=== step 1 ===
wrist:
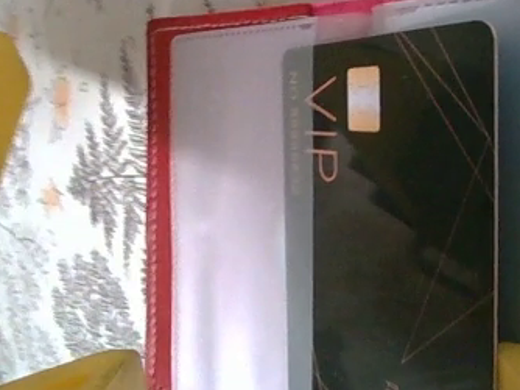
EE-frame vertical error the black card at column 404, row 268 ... Up by 11 millimetres
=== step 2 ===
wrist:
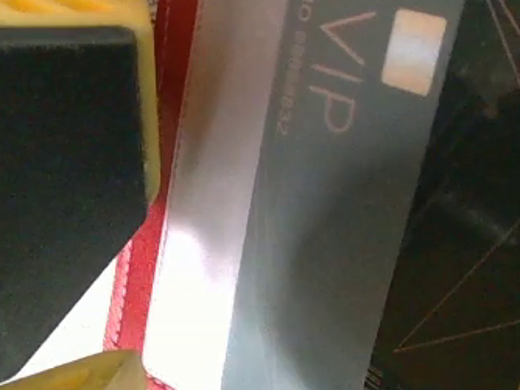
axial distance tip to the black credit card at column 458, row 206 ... 6 millimetres
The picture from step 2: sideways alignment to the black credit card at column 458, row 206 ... Right by 21 millimetres
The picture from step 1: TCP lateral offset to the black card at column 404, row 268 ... Right by 15 millimetres
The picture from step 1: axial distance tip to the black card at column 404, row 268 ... 12 millimetres
